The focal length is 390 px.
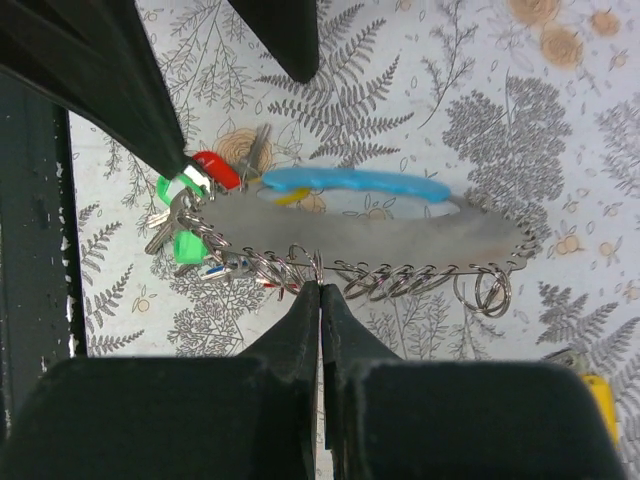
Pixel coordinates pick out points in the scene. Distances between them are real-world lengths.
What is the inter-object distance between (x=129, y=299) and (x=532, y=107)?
11.81 inches

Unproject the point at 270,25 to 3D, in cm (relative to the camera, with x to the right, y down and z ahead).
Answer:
(-2.3, -9.5, 16.9)

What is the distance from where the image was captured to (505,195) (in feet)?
0.861

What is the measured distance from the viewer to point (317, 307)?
0.383 ft

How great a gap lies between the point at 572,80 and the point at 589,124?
0.034 metres

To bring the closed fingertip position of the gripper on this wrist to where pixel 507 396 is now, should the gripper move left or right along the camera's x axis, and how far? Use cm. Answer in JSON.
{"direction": "right", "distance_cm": 1.6}

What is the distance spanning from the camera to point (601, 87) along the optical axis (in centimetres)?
27.3

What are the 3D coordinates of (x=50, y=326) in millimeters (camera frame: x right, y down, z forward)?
(-173, 52, 245)

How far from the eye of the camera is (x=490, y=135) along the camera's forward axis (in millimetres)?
267

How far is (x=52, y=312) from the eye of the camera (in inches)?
9.68

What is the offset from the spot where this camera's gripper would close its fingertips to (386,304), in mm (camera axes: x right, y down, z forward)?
(41, 20, 103)

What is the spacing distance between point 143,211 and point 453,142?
21.2 centimetres

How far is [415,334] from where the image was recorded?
251 millimetres

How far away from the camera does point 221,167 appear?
250 mm

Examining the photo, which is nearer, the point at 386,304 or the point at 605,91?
the point at 386,304

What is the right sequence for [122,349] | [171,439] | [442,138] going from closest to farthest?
[171,439], [122,349], [442,138]

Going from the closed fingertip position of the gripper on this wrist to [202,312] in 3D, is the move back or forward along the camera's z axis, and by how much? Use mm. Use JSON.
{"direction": "forward", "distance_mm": 100}

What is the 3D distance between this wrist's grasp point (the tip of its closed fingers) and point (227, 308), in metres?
0.119

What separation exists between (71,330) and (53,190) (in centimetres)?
9.2

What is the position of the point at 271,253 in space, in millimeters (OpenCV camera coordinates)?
(-21, 4, 158)

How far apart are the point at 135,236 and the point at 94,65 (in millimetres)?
171

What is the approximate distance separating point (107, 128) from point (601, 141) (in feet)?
0.989

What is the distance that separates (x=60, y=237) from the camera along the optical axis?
251 mm

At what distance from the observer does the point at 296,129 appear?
26.4 cm

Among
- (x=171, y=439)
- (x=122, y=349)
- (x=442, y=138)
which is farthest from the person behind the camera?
(x=442, y=138)

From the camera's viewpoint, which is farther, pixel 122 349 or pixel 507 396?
pixel 122 349

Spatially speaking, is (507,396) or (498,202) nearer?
(507,396)
